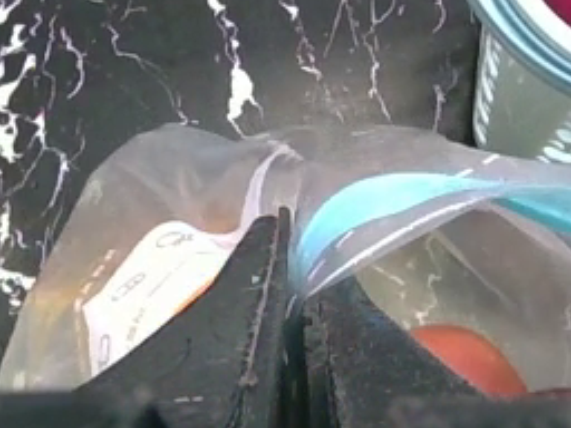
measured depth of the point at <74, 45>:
0.45 m.
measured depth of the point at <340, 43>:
0.45 m.
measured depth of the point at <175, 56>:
0.45 m.
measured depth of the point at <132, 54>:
0.45 m.
